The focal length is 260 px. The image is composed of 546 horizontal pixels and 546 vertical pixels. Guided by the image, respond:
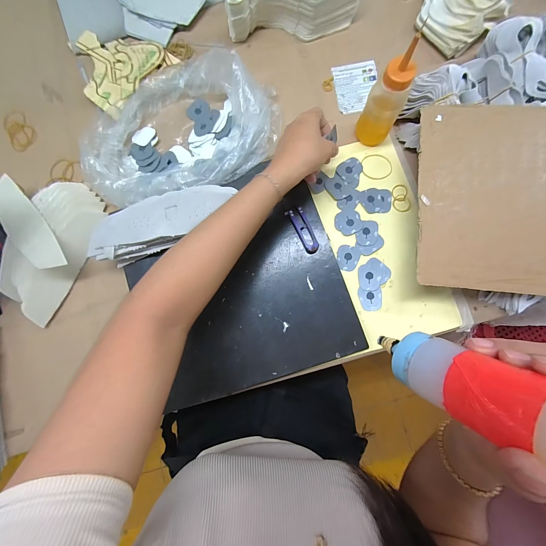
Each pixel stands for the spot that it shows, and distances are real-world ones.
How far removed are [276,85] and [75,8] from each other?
1.353 feet

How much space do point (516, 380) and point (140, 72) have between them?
1.996 ft

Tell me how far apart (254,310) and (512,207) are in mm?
355

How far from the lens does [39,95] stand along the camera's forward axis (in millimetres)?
454

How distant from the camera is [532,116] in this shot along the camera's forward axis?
0.33m

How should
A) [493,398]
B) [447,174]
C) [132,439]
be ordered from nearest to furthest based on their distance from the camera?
[493,398] → [132,439] → [447,174]

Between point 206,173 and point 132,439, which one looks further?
point 206,173

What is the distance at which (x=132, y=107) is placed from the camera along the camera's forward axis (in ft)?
1.37

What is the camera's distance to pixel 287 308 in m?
0.36

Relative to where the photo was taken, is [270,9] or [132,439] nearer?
[132,439]

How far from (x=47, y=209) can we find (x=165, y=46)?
347 mm

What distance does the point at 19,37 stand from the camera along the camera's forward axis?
18.71 inches

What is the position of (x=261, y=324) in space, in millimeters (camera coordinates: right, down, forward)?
(-16, 72, 357)

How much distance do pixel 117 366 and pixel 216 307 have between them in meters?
0.18

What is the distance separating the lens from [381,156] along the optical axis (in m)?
0.41

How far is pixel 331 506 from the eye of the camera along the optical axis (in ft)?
0.71

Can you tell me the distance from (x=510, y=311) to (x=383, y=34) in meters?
0.49

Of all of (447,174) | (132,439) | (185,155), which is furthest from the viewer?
(185,155)

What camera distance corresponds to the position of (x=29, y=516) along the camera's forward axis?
0.13 meters

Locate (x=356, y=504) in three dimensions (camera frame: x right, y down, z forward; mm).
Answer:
(72, 201, 221)

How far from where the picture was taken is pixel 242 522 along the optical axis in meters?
0.19

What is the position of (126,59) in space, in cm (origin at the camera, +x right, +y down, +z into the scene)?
(-25.5, -37.1, 44.8)

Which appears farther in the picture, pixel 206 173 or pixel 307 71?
pixel 307 71
